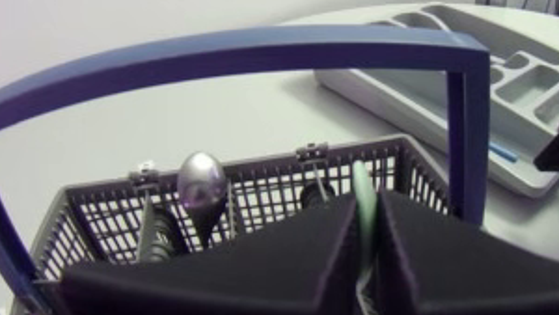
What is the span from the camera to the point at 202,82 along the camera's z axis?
1.975 feet

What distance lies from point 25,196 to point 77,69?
0.40 metres

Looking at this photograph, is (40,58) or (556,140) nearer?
(556,140)

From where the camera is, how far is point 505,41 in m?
0.54

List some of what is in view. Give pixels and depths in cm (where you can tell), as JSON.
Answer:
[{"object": "spoon", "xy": [202, 181], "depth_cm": 23.1}, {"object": "pale green utensil", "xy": [366, 205]}]

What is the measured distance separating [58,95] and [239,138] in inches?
14.30

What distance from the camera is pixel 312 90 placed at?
0.55 meters

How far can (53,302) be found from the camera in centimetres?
19.7

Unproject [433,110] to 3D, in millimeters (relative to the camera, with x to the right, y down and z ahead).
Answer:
(179, -53, 467)

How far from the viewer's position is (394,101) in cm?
41.4

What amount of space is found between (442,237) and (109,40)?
67.1cm

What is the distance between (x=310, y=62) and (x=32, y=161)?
496 mm

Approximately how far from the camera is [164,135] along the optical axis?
1.642ft

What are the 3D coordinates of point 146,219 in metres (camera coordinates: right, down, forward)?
(-0.077, 0.036, 0.235)

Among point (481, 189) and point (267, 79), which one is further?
point (267, 79)

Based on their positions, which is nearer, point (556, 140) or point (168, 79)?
point (168, 79)

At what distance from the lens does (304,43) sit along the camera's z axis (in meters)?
0.11

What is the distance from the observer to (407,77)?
0.50 m
